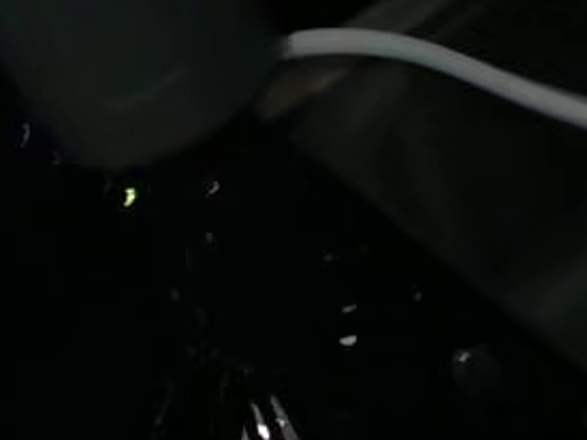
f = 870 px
<question>checking depth order, pixel <466, 26> or pixel <340, 347> nearer the camera?</question>
<answer>Pixel <340, 347>.</answer>
<question>checking depth order, pixel <188, 201> or pixel <445, 60> nearer the camera?</question>
<answer>Pixel <188, 201>.</answer>
<question>Pixel <295, 159> is how far from the camera?</question>
<answer>339 mm.</answer>
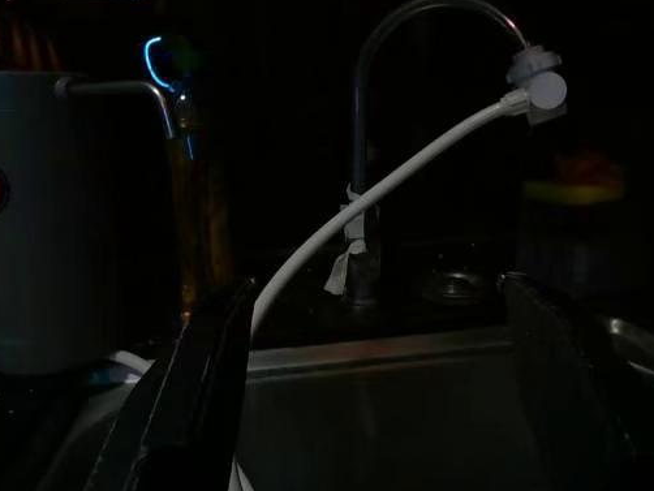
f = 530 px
<question>checking depth order, pixel <193, 335> or pixel <348, 345> nearer the camera?</question>
<answer>Pixel <193, 335>.</answer>
<question>checking depth order, pixel <211, 179> or pixel <560, 362> nearer the camera?</question>
<answer>Pixel <560, 362>.</answer>
<question>Pixel <555, 387> is how far from the camera?</question>
<answer>81 mm.</answer>
